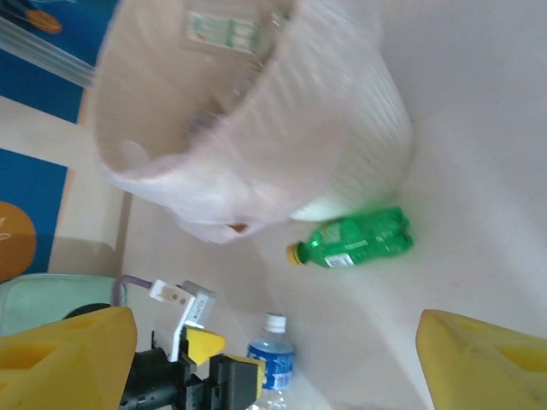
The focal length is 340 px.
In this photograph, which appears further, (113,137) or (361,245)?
(361,245)

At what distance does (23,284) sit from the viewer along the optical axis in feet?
1.941

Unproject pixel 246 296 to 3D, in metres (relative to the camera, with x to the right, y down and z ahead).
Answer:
(-0.041, 0.148, 0.541)

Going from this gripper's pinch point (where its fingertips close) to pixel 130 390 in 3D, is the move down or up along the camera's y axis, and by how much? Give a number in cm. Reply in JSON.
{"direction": "down", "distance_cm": 13.9}

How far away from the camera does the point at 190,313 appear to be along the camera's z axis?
347 mm

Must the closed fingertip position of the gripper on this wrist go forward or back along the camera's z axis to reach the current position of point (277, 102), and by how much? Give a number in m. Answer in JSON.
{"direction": "forward", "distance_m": 0.103}

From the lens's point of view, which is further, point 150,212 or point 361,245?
point 150,212

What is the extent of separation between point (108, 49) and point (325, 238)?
0.320m

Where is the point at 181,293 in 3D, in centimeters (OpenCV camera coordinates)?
(-9.6, 9.4, 35.7)

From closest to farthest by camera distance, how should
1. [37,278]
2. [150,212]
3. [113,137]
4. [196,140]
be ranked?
[113,137] → [196,140] → [37,278] → [150,212]

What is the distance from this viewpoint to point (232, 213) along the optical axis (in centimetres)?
23.8

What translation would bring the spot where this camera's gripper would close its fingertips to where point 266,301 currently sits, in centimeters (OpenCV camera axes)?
(-1.0, 11.5, 42.2)

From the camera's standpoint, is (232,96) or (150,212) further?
(150,212)

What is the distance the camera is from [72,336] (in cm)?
7.3

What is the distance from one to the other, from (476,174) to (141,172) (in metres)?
0.357

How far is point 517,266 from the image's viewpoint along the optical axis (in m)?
0.340

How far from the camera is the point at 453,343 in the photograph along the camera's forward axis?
0.253 feet

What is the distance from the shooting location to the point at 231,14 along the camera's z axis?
0.361 metres

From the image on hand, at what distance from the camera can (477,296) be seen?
355mm

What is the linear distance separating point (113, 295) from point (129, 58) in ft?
1.654

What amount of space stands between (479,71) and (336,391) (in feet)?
1.427

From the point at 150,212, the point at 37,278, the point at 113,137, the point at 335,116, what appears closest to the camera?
the point at 335,116

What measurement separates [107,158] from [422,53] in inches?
16.49

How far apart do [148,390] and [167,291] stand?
0.320 ft

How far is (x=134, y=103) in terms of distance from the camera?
14.53 inches

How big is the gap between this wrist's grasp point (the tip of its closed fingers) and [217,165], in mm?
133

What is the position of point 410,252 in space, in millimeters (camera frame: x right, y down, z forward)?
(168, 58, 406)
